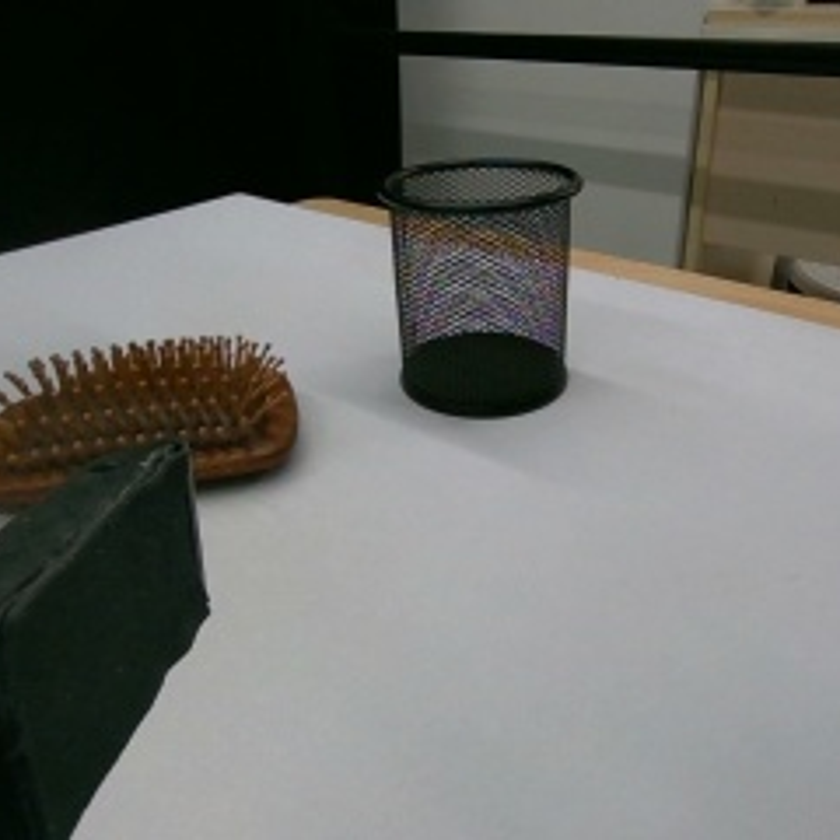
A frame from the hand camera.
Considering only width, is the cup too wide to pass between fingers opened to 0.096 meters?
No
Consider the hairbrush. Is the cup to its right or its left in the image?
Right
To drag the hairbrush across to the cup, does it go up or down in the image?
Up
